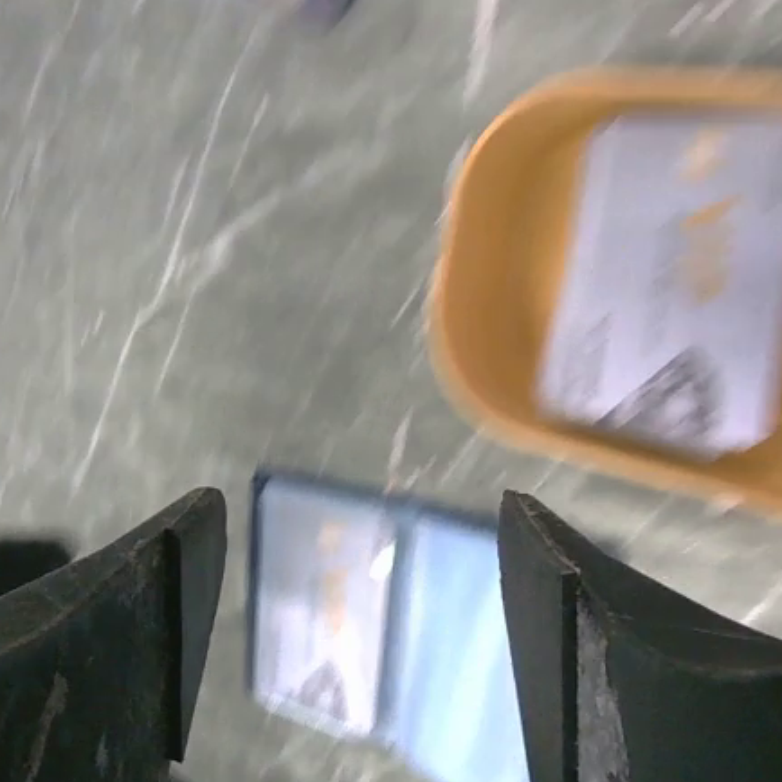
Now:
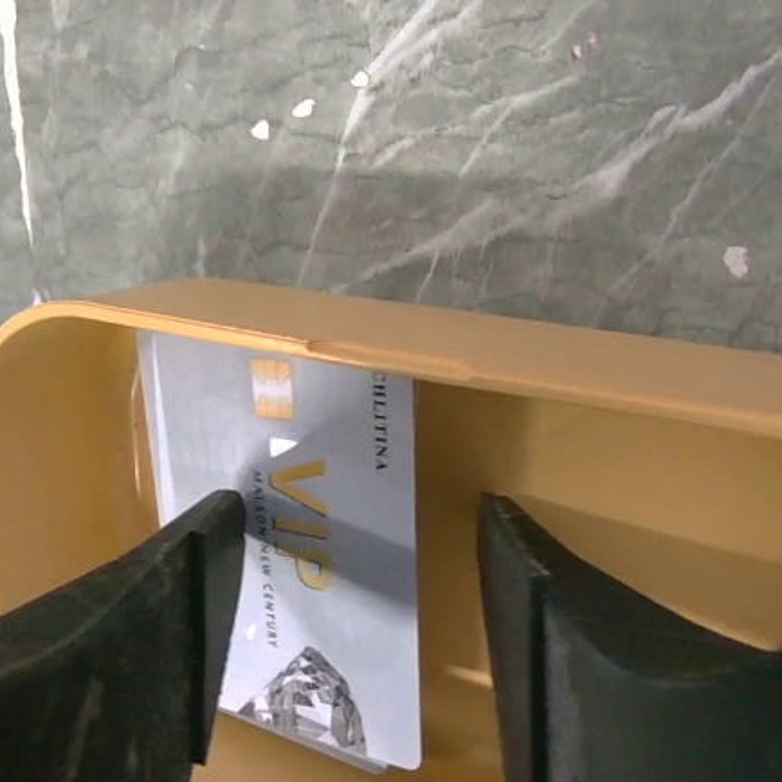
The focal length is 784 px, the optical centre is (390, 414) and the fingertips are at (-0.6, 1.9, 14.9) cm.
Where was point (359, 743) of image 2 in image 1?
[710, 427]
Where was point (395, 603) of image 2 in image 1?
[757, 311]
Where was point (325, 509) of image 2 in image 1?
[725, 237]
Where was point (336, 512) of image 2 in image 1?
[734, 238]
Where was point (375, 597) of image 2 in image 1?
[742, 307]
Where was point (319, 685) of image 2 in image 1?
[681, 386]
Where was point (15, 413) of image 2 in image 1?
[478, 205]
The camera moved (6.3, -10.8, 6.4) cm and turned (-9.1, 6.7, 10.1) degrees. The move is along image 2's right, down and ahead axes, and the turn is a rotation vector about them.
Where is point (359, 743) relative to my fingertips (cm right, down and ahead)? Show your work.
In image 1: (710, 427)
Lens distortion: small
With the camera's turn undone = (710, 427) rotated by (9.1, -6.7, -10.1) degrees = (598, 257)
Shift in y = 257 - 743 = -486 px
Pixels from centre = 257 - 414 = -157 px
Depth = (focal length * move down - pixels from centre * move ahead) / shift = (784 * (-10.8) - (-157) * 6.4) / (-486) = (-8467.2 - (-1004.8)) / (-486) = -7462.4 / (-486) = 15.4 cm
Right of the camera = (x - centre x) * depth / focal length = (359 - 390) * 15.4 / 784 = -0.6 cm
Down from the camera = (y - centre y) * depth / focal length = (743 - 414) * 15.4 / 784 = 6.5 cm
Offset = (right, down, depth) - fingertips = (-0.6, 6.5, 15.4) - (-0.6, 1.9, 14.9) = (0.0, 4.6, 0.5) cm
If I closed now, would that point be between the fingertips? no
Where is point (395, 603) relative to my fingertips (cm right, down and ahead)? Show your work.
In image 1: (757, 311)
Lens distortion: small
With the camera's turn undone = (757, 311) rotated by (9.1, -6.7, -10.1) degrees = (629, 133)
Shift in y = 133 - 603 = -470 px
Pixels from centre = 133 - 414 = -281 px
Depth = (focal length * move down - pixels from centre * move ahead) / shift = (784 * (-10.8) - (-281) * 6.4) / (-470) = (-8467.2 - (-1798.4)) / (-470) = -6668.8 / (-470) = 14.2 cm
Right of the camera = (x - centre x) * depth / focal length = (395 - 390) * 14.2 / 784 = 0.1 cm
Down from the camera = (y - centre y) * depth / focal length = (603 - 414) * 14.2 / 784 = 3.4 cm
Offset = (right, down, depth) - fingertips = (0.1, 3.4, 14.2) - (-0.6, 1.9, 14.9) = (0.7, 1.5, -0.7) cm
If I closed now, would that point be between the fingertips? yes
